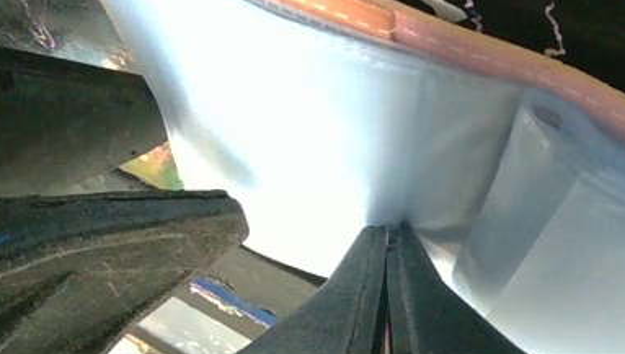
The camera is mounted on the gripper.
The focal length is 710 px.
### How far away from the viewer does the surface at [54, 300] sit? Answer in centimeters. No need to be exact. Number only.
12

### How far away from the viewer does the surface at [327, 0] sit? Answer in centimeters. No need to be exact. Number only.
9

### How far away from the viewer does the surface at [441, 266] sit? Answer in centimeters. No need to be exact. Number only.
14

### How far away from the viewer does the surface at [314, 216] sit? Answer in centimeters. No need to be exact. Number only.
15

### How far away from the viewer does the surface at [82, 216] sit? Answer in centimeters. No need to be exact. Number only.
11

